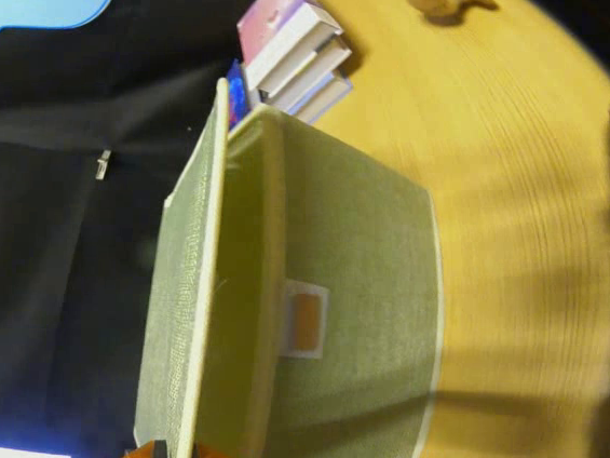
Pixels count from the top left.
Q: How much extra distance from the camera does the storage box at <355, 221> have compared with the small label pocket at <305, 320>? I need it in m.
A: 0.046 meters
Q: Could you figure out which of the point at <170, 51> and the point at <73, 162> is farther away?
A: The point at <73, 162>
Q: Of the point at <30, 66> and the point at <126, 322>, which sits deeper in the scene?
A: The point at <126, 322>
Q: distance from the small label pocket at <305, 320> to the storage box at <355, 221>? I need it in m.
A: 0.076 meters
